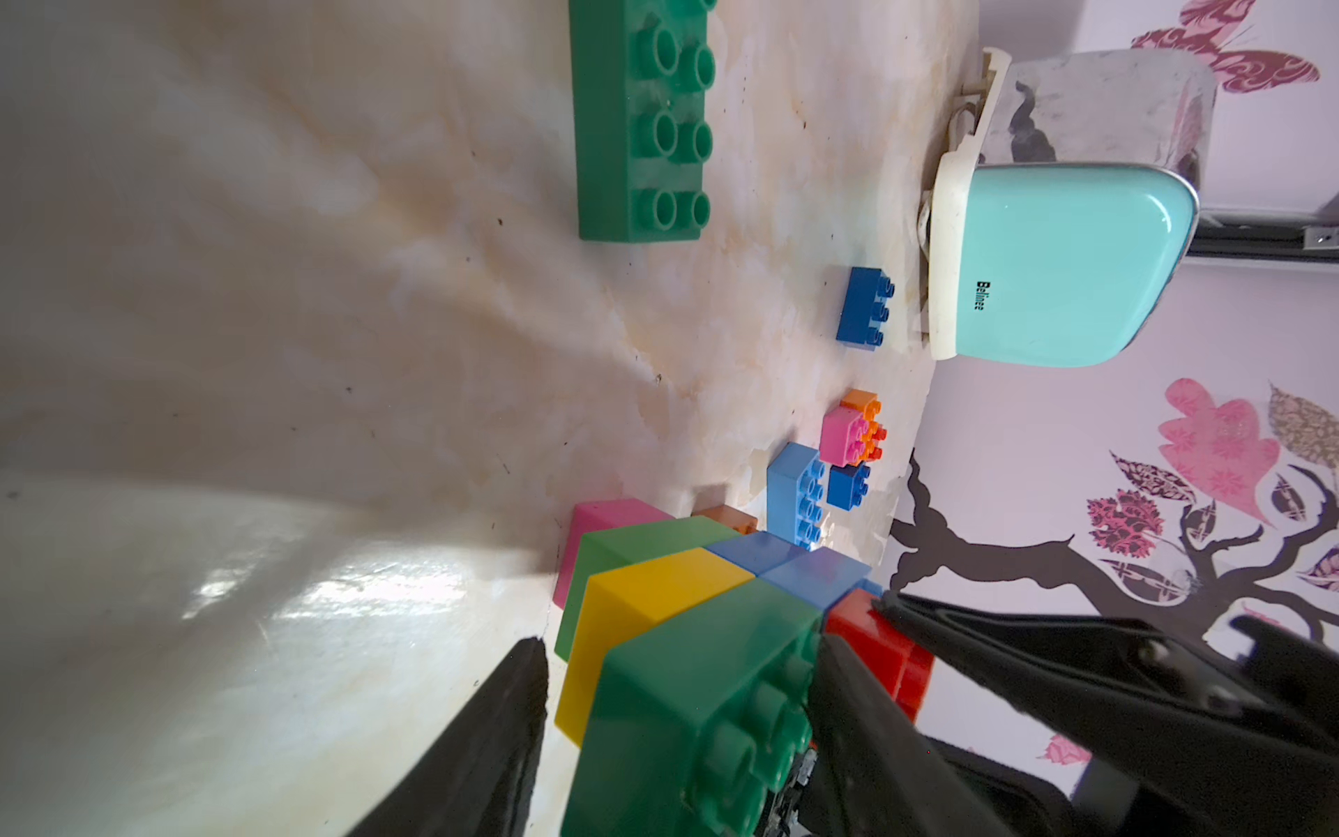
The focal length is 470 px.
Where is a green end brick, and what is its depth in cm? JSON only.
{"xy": [644, 62], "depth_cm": 10.5}
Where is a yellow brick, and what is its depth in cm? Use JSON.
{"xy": [644, 594], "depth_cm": 9.5}
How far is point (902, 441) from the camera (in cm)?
61.9
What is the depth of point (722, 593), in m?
0.105
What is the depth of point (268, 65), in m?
0.070
